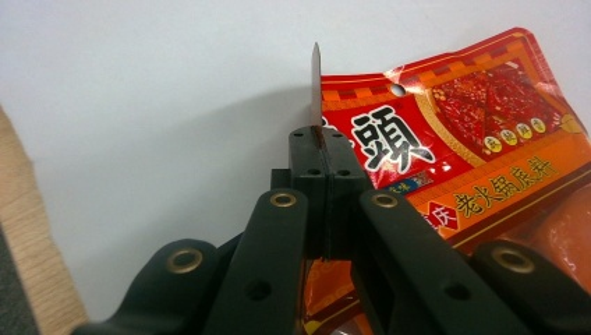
- Pixel (x=586, y=145): how much farther than pixel (x=14, y=151)?
- 35 millimetres
- Report the depth value at the printed red header at (x=446, y=147).
- 130 millimetres
- Estimate the distance that separates pixel (x=95, y=24) and the printed red header at (x=446, y=147).
- 158 millimetres
- What's the depth to pixel (x=167, y=109)?
- 118 millimetres
- In this picture, how far from the camera is pixel (x=95, y=24)?
- 126 millimetres
- is pixel (x=531, y=232) more distant from the lens than pixel (x=524, y=138)
Write 1 for yes and 0 for no.
- 0
